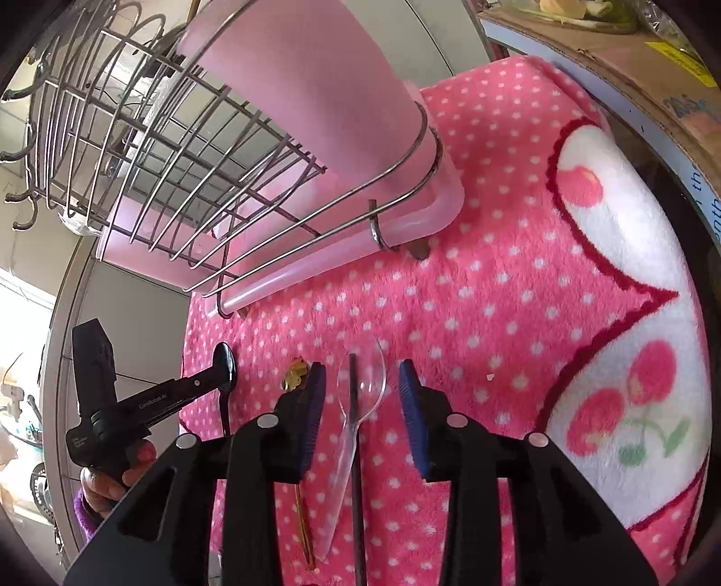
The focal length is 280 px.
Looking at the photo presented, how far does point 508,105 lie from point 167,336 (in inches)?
42.08

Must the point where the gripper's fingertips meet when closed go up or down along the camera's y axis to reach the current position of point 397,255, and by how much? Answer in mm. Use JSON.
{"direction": "up", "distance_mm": 64}

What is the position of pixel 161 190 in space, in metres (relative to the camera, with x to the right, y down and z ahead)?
(-0.823, -0.440, 0.859)

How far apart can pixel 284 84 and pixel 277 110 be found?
16 mm

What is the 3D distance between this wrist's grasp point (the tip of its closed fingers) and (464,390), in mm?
52

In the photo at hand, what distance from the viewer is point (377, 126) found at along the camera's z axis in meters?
0.102

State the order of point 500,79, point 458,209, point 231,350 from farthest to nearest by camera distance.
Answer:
point 231,350, point 500,79, point 458,209

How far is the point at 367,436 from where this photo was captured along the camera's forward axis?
0.152 meters

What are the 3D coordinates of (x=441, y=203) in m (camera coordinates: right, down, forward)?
(0.041, -0.049, 0.135)

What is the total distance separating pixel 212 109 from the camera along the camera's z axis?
0.084 meters

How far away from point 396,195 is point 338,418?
5.46 inches

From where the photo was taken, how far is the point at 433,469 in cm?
6.5

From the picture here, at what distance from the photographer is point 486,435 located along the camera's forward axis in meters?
0.072

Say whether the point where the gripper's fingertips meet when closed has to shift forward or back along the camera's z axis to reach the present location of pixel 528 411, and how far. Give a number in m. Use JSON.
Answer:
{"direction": "back", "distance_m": 0.023}

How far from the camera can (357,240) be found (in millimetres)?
157

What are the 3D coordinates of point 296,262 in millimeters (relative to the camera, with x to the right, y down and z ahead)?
(-45, -24, 183)

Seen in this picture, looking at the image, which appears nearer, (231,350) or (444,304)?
(444,304)

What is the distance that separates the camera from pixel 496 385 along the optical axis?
0.120 meters

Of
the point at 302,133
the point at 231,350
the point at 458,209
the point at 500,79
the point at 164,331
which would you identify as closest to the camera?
the point at 302,133

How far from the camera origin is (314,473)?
163mm

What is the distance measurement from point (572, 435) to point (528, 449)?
0.194 feet

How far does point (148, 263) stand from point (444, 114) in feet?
0.935

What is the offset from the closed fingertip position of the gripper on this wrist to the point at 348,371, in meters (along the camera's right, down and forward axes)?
(-0.010, 0.011, 0.045)

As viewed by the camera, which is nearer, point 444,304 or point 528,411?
point 528,411

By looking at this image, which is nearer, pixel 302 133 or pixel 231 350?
pixel 302 133

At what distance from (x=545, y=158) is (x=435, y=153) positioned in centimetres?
8.0

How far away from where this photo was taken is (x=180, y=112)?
0.611m
